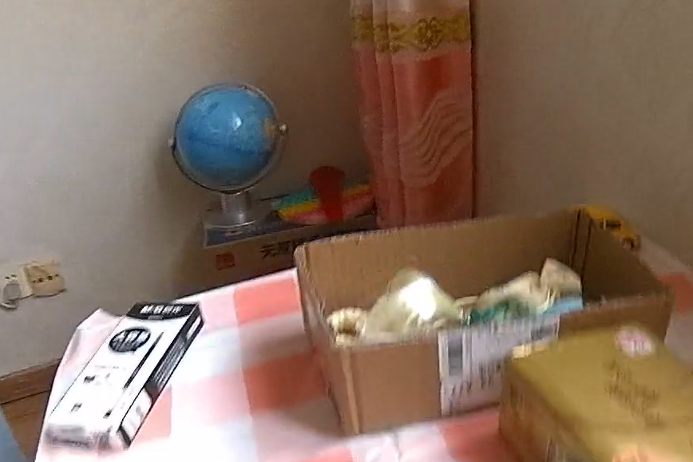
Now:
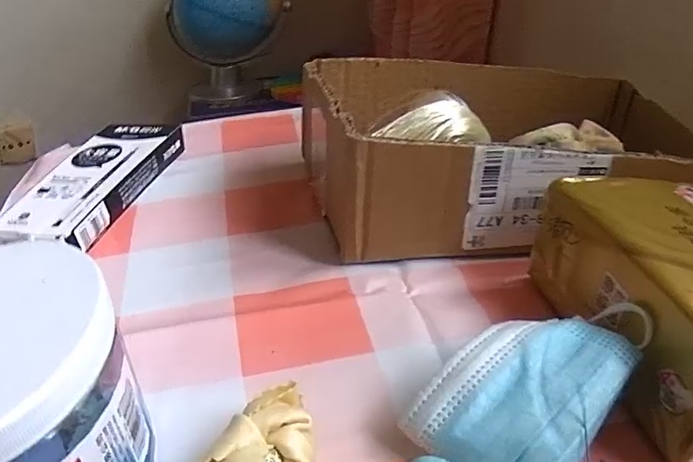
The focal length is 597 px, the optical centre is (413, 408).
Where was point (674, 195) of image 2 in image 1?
[612, 346]
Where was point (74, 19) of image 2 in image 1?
[84, 156]
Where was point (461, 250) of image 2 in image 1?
[441, 414]
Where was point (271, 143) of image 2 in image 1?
[278, 312]
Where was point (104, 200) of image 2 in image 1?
[144, 388]
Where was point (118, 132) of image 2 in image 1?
[144, 313]
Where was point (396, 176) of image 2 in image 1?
[376, 370]
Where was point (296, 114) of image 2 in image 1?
[296, 282]
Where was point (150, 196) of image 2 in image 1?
[181, 377]
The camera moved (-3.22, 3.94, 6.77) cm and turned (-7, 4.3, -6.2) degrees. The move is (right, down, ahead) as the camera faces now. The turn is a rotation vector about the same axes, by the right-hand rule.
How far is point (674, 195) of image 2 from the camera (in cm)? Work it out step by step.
Match in image 1: (612, 346)
Lens distortion: too large to triangulate
Depth ≈ 25.3 cm
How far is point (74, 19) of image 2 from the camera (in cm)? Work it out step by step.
Match in image 1: (84, 156)
Lens distortion: too large to triangulate
Depth ≈ 83.1 cm
